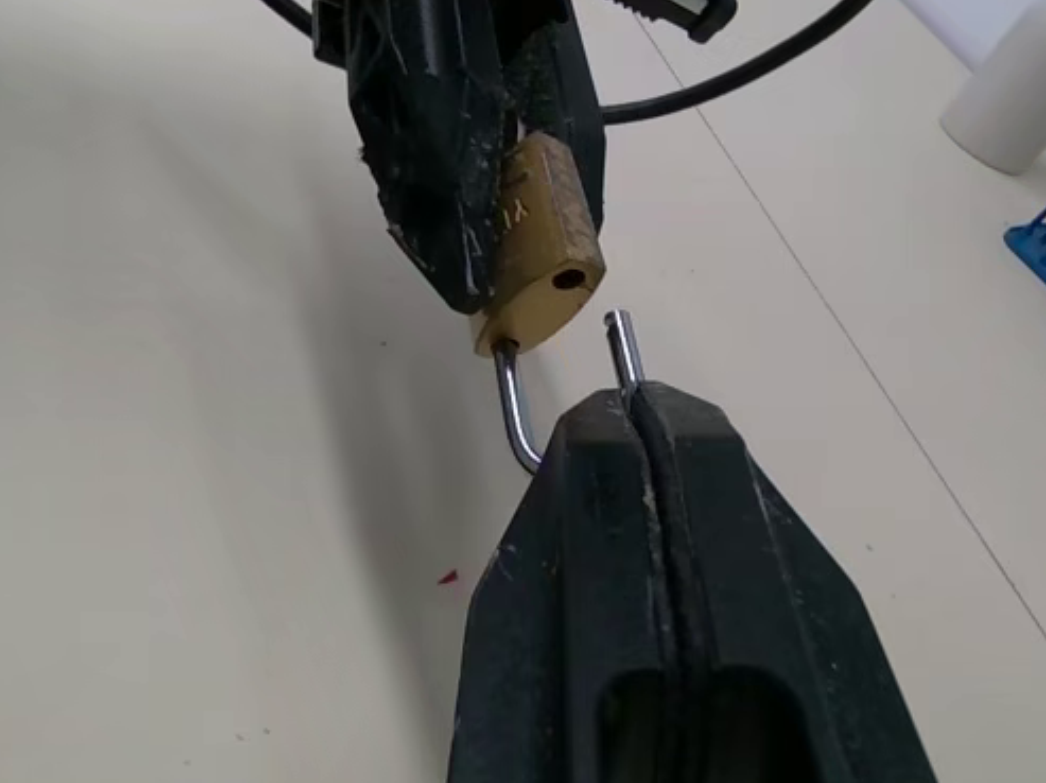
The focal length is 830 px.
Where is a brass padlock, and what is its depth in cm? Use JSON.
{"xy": [548, 257], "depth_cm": 11.3}
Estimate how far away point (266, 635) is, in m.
0.204
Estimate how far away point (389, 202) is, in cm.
12.3
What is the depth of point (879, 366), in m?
0.408
